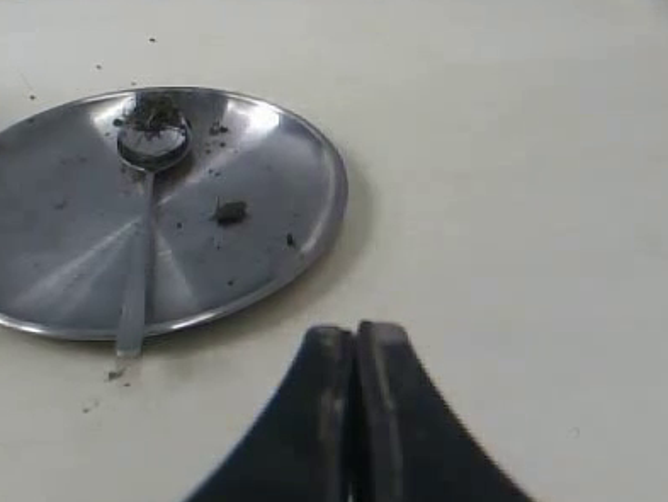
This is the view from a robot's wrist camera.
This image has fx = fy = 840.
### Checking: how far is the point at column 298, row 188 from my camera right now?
The camera is 440 mm from the point at column 298, row 188.

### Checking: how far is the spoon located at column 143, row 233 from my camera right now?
The camera is 418 mm from the spoon located at column 143, row 233.

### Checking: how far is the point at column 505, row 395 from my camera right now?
The camera is 351 mm from the point at column 505, row 395.

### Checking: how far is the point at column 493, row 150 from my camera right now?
The camera is 484 mm from the point at column 493, row 150.

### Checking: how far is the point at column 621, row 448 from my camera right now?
The camera is 331 mm from the point at column 621, row 448.

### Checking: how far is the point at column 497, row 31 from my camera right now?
The camera is 602 mm from the point at column 497, row 31.

